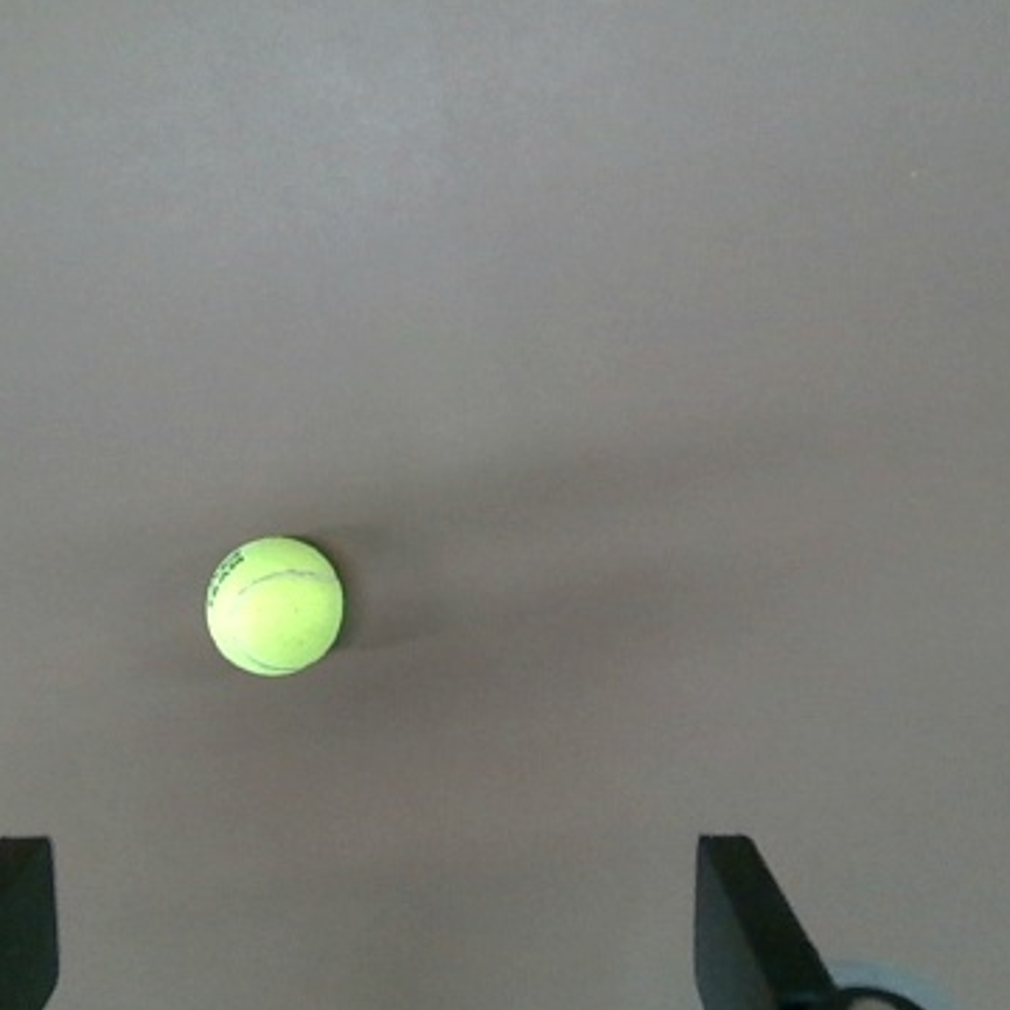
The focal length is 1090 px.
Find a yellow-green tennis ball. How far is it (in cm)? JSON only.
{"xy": [276, 587], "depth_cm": 50.1}
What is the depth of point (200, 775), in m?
0.59
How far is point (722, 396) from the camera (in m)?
0.55
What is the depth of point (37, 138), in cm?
52.0
